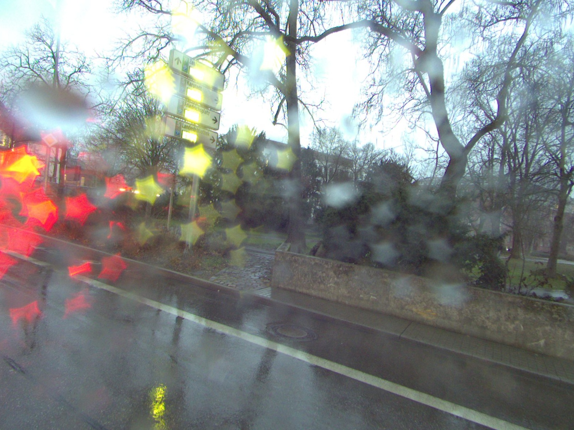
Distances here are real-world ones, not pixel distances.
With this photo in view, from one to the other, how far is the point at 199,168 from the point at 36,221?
1910cm

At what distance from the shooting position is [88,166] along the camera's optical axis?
14744 millimetres

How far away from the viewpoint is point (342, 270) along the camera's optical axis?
702 cm

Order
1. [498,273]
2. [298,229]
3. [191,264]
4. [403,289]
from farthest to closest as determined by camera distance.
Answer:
[298,229] → [191,264] → [498,273] → [403,289]

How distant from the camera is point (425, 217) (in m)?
7.62

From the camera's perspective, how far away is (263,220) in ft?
119

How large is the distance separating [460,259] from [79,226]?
11468 millimetres

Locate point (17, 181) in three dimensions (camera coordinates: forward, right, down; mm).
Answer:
(39183, -29951, -3551)

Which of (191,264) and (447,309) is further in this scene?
(191,264)

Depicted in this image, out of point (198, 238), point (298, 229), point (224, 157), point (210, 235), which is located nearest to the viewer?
point (198, 238)

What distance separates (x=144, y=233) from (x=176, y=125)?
3.89m

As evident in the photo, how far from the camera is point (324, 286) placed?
7222 millimetres

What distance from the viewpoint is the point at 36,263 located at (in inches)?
296

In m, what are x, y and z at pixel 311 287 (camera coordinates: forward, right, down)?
(7.32, 0.51, 1.46)

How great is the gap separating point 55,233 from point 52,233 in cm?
32

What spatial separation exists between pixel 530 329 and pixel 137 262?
837cm

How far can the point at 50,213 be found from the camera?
14.0 metres

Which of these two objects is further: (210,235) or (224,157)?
(224,157)

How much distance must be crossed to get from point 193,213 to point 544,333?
93.2 feet

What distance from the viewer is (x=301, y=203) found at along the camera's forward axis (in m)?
18.5

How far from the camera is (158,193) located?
3337 centimetres

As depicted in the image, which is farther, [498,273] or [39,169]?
[39,169]

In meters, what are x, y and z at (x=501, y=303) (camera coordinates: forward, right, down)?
(5.61, 3.41, 1.35)
